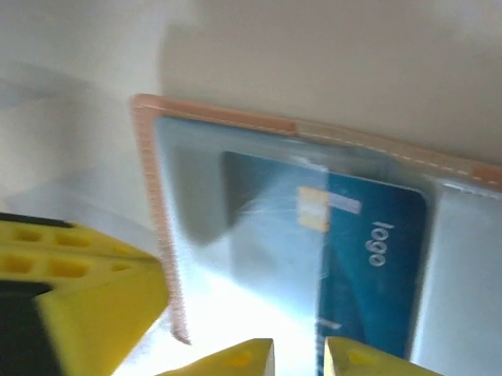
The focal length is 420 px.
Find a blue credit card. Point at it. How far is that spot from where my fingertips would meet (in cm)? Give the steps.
Where the fingertips would meet: pixel (300, 358), depth ≈ 9.4 cm
Blue credit card: pixel (377, 218), depth ≈ 9.1 cm
Ahead = object depth - fingertip depth = 9.1 - 9.4 = -0.3 cm
Right of the fingertips ≈ 1.7 cm
Down from the fingertips ≈ -3.2 cm
Straight-line distance = sqrt(ahead^2 + right^2 + down^2) = sqrt((-0.3)^2 + 1.7^2 + (-3.2)^2) = 3.6 cm
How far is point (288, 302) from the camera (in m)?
0.12
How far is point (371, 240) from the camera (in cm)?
9.4
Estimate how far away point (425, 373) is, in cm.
7.3
